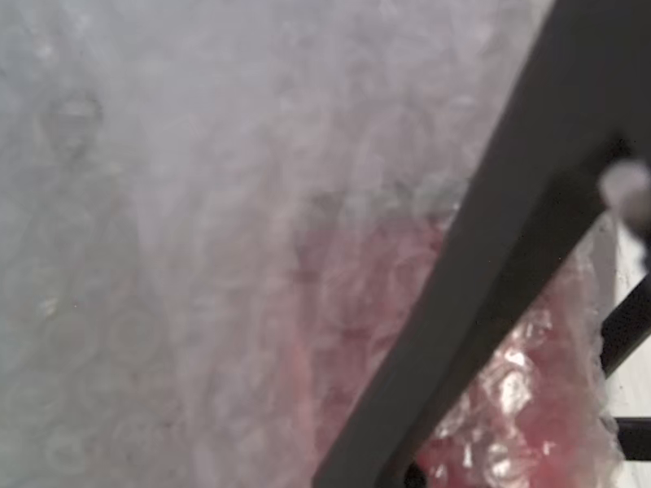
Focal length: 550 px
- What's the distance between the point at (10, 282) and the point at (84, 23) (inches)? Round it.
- 2 inches
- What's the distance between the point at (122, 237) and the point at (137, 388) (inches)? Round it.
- 1 inch
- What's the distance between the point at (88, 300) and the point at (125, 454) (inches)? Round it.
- 1 inch
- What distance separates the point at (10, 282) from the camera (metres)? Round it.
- 0.11 metres
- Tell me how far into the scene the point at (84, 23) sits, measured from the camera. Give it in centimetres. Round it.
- 12 centimetres
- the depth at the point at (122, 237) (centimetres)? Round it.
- 12 centimetres
